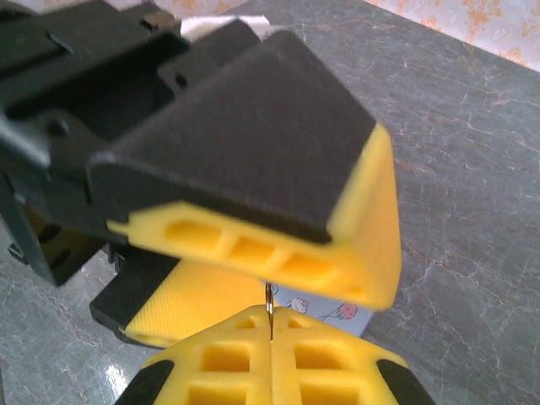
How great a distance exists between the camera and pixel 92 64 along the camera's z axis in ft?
0.202

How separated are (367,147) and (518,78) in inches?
19.76

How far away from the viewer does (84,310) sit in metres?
0.327

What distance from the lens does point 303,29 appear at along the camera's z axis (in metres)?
0.579

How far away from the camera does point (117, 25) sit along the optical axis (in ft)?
0.236

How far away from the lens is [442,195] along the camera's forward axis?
1.141 ft

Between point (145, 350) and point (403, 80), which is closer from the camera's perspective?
point (145, 350)

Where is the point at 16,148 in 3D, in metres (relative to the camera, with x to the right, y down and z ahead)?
(-0.038, -0.008, 0.049)

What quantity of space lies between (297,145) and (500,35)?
0.574m

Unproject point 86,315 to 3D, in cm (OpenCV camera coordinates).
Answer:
(-18.5, 11.5, 32.3)

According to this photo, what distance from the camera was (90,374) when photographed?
0.291m

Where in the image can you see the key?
[268,305]

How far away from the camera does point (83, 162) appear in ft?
0.164

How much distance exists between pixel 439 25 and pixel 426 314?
48.2cm

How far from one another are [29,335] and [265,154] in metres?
0.382

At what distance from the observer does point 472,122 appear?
40.1 centimetres

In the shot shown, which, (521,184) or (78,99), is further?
(521,184)

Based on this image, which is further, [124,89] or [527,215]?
[527,215]
